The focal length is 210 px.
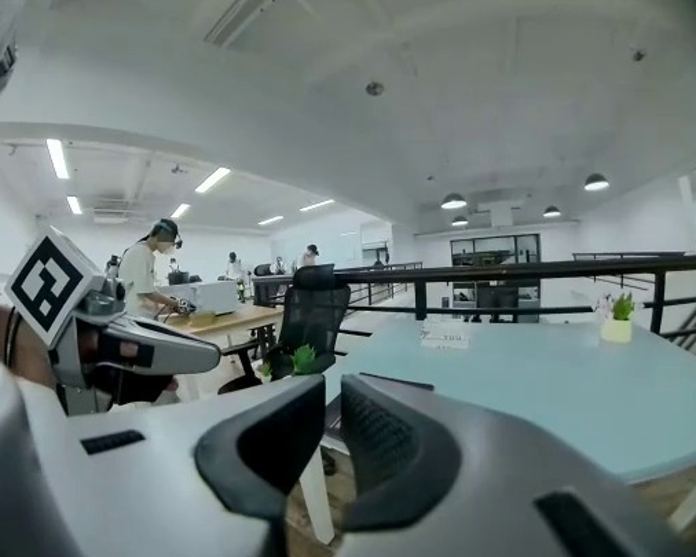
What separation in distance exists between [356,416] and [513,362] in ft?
2.117

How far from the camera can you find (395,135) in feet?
10.385

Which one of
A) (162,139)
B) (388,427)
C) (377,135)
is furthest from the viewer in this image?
(377,135)

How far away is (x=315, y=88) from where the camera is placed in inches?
84.30

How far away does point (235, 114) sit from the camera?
1576 millimetres

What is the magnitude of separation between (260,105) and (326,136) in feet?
3.754

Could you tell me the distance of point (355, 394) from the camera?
0.090m

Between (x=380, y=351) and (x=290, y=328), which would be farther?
(x=290, y=328)

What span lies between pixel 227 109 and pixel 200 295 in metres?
1.812

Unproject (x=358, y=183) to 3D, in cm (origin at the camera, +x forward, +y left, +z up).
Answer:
(352.8, -20.0, 171.3)

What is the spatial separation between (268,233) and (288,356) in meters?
6.096

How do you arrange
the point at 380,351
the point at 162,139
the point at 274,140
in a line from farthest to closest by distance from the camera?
1. the point at 274,140
2. the point at 162,139
3. the point at 380,351

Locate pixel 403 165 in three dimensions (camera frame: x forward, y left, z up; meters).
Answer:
(4.098, -1.233, 2.439)

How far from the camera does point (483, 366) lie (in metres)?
0.504

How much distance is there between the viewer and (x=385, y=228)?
586.6 centimetres

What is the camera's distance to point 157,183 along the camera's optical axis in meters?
3.438

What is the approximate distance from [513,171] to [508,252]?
2943mm

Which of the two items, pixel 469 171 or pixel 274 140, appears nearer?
pixel 274 140

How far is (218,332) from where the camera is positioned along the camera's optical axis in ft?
3.635

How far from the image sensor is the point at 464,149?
3.446 metres

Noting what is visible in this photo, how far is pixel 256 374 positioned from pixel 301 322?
1.385 ft

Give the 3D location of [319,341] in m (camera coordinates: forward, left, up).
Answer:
(1.181, 0.163, -0.374)

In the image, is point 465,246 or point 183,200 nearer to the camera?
point 183,200
